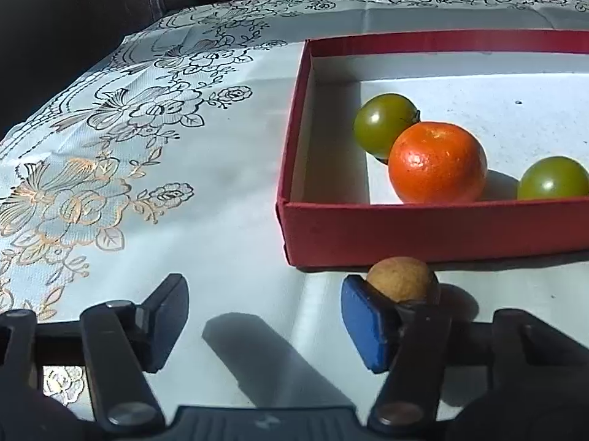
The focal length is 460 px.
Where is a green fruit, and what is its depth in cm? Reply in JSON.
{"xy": [386, 117], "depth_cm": 21.7}
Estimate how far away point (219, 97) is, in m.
0.332
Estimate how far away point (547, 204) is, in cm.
14.0
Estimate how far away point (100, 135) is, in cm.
31.4
